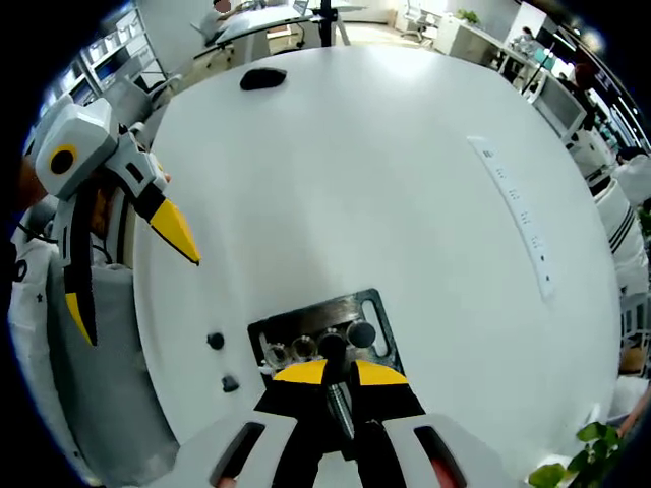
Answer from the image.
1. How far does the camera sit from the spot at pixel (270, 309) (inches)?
8.1 inches
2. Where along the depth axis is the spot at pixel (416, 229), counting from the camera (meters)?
0.231 meters
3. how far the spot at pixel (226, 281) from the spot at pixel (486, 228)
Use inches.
12.9 inches
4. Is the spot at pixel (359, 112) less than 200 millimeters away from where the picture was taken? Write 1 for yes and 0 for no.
0
